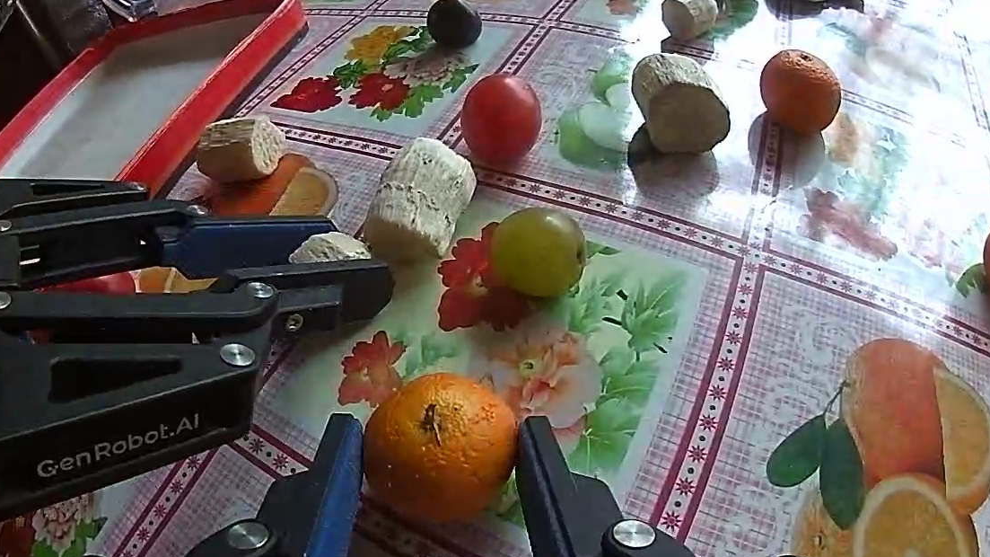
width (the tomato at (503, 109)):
29 mm.
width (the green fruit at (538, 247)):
27 mm.
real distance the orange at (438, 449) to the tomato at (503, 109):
123 mm.
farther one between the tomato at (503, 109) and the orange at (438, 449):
The tomato.
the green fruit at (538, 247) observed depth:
150 mm.
